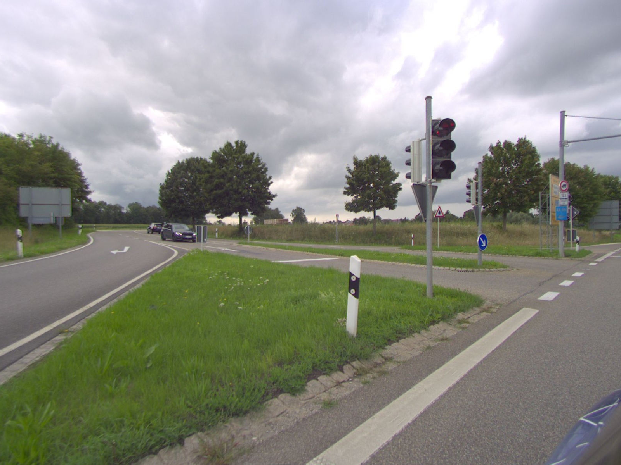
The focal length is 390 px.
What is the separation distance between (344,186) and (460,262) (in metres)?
25.8

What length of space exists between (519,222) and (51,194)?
54090 millimetres

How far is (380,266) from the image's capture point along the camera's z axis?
46.7 ft

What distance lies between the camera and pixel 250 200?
4339cm

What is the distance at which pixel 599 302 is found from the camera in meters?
8.20

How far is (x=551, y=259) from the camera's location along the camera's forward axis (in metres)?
19.1

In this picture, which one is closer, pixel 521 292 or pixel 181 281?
pixel 181 281

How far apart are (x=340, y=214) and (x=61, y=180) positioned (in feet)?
129

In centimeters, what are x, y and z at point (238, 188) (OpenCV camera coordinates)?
(-793, -468, 4183)

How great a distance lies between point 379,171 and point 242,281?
31.5 metres

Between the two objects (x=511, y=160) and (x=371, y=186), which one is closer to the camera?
(x=371, y=186)

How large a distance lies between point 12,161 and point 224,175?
66.1 feet

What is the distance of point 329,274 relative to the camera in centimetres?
949

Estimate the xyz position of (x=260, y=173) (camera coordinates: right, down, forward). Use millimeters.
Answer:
(-5823, -6543, 43732)

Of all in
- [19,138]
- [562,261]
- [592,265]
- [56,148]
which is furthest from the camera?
[56,148]

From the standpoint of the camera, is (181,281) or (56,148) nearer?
(181,281)

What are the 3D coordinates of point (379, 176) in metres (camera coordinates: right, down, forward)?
(6.54, -5.19, 37.77)

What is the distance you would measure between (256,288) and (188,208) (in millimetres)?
51534

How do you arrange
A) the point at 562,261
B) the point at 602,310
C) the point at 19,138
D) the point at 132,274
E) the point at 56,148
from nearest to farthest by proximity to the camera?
1. the point at 602,310
2. the point at 132,274
3. the point at 562,261
4. the point at 19,138
5. the point at 56,148

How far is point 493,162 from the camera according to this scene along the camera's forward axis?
147 ft

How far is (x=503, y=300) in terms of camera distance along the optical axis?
26.4ft

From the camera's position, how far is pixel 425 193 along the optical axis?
7828 millimetres

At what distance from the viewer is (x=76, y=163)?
2150 inches
